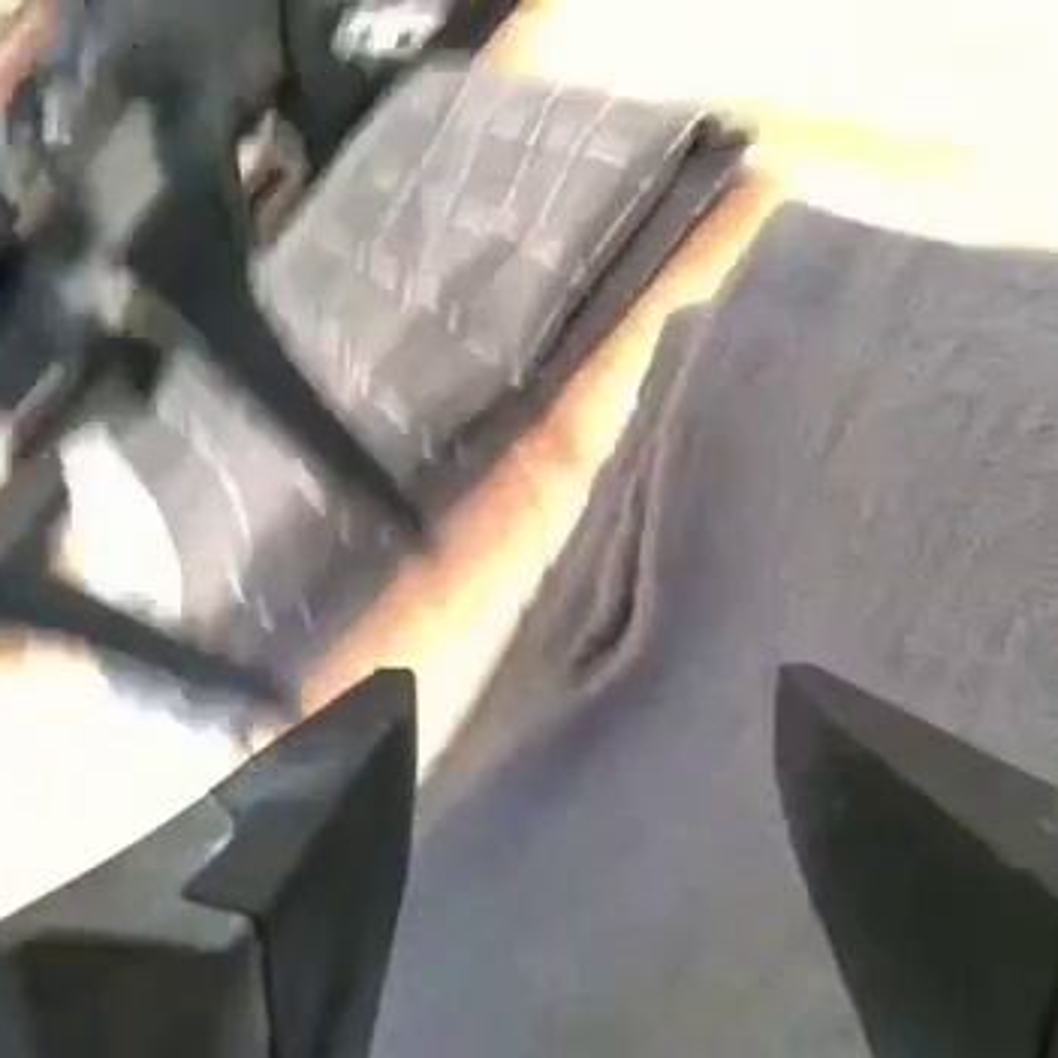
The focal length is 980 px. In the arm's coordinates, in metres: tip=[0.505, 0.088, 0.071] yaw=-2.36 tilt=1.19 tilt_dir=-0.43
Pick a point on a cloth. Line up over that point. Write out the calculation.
Cloth: pixel (1050, 486)
Where the gripper would land: (890, 890)
Gap right in the image ≈ 0.044 m
Gap up in the image ≈ 0.060 m
Image right, in the arm's axes = (cos(yaw), sin(yaw)) = (cos(-2.36), sin(-2.36)) = (-0.710, -0.704)
Image up, in the arm's axes = (-sin(yaw), cos(yaw)) = (0.704, -0.710)
Move = gap right × image right + gap up × image up = 0.044 × (-0.710, -0.704) + 0.060 × (0.704, -0.710) = (0.011, -0.074) m
New position = tip + move = (0.505, 0.088) + (0.011, -0.074) = (0.516, 0.014) m
Length of the move = √(0.011² + (-0.074)²) = 0.075 m
Lined up to begin with (within 0.02 m)? 0.075 ≥ 0.02, so no
